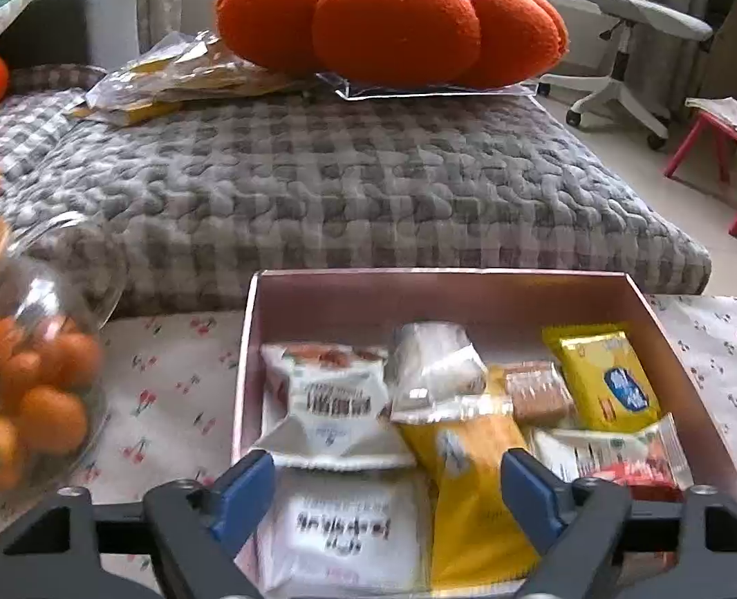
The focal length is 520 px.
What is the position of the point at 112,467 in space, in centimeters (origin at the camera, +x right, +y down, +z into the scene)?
(-14.1, 8.9, 24.6)

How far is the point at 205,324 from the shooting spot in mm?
324

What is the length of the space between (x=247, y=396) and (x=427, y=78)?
1.018ft

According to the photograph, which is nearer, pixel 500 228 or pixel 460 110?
pixel 500 228

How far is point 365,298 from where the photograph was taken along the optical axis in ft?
1.03

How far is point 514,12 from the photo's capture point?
393 mm

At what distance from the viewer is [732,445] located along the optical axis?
0.887ft

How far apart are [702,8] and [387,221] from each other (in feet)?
6.74

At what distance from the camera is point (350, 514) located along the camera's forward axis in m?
0.21

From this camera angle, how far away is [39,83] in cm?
57.2

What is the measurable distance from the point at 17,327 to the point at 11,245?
0.139ft

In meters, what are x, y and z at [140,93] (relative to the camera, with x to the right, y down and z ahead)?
(-0.211, -0.193, 0.416)

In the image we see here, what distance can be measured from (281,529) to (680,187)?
1.53 meters

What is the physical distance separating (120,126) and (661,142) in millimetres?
1660

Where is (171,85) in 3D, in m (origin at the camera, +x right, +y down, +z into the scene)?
(-0.176, -0.194, 0.410)

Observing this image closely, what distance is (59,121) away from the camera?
1.672 ft

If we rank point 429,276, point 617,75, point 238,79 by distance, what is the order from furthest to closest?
point 617,75, point 238,79, point 429,276

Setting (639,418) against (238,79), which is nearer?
(639,418)

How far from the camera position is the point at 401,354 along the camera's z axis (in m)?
0.27

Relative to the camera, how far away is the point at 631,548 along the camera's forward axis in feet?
0.25

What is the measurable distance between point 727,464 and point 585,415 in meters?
0.09

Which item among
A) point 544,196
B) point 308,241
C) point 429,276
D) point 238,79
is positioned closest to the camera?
point 429,276
